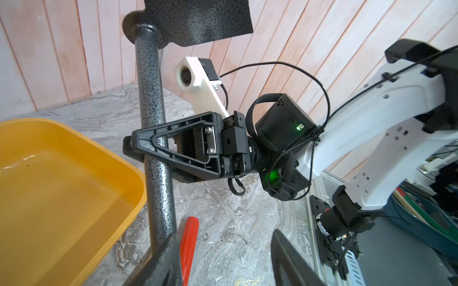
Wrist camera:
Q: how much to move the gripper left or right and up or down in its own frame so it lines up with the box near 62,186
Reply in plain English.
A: To center the box near 62,186 on the tool axis, the gripper moves 27.8 centimetres to the left and 9.3 centimetres down.
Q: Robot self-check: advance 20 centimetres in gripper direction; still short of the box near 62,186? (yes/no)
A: no
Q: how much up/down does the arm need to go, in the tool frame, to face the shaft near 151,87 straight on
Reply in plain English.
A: In the tool frame, the up-or-down offset from the tool line to the shaft near 151,87 is 6.9 centimetres up.
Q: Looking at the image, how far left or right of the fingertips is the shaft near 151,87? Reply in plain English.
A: With respect to the gripper tips, the lateral displacement of the shaft near 151,87 is 6.1 centimetres to the left.
